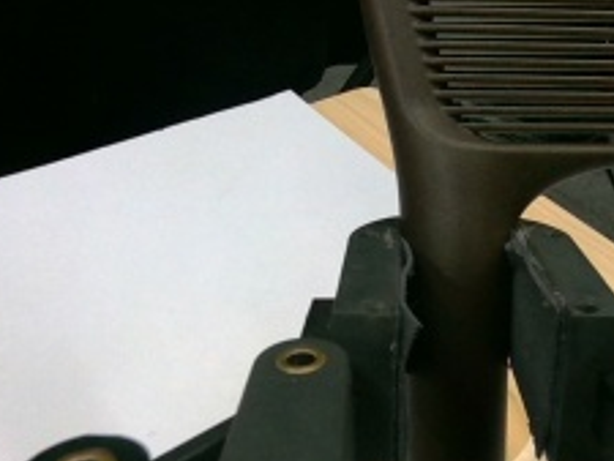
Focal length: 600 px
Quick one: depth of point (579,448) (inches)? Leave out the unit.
2.7
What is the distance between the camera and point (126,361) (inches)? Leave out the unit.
13.2
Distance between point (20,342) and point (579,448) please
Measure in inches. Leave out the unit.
13.4
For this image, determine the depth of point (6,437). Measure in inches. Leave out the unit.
12.1
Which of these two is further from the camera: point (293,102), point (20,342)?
point (293,102)
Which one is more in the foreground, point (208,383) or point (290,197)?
point (208,383)
